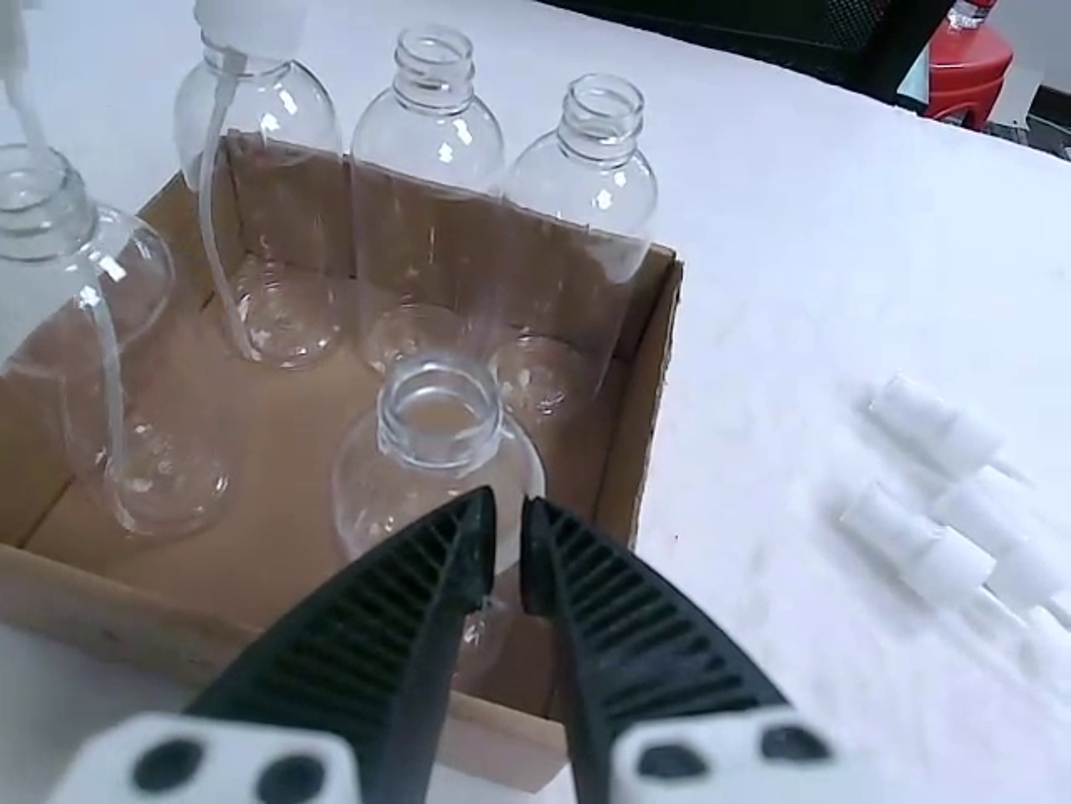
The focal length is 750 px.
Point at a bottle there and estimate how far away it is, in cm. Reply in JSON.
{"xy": [586, 176], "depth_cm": 19.1}
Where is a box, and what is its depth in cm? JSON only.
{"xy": [173, 610], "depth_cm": 16.1}
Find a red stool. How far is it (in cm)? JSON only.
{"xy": [968, 59], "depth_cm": 120.9}
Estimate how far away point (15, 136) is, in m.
0.315
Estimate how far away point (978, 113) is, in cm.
131.9
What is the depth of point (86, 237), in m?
0.162
